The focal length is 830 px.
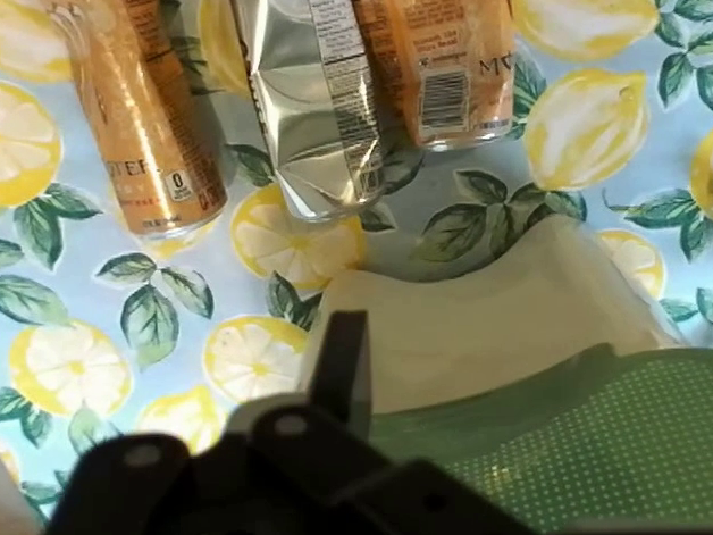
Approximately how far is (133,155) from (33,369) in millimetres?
202

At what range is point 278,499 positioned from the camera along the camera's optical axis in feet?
0.372

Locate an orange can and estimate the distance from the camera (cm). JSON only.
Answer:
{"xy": [131, 89], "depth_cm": 43.7}

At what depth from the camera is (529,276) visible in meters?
0.471

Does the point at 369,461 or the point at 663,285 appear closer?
the point at 369,461

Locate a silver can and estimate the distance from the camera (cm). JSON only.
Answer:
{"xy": [307, 67], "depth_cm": 43.9}

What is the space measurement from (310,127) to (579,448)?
0.842 ft

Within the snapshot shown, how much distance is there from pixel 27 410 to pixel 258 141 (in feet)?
0.823

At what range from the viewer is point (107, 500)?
0.339ft

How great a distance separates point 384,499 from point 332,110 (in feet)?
1.231

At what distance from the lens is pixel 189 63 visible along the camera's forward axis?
1.591ft

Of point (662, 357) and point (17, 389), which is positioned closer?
point (662, 357)

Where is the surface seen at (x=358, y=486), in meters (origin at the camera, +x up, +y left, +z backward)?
(-0.025, 0.000, -0.097)

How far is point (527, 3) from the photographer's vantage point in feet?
1.522

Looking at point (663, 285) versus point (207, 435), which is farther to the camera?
point (207, 435)

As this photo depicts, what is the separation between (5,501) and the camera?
5.388 feet

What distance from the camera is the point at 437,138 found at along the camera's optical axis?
1.473ft

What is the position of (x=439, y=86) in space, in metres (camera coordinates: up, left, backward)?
(0.100, -0.046, -0.455)

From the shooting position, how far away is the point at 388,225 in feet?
1.722
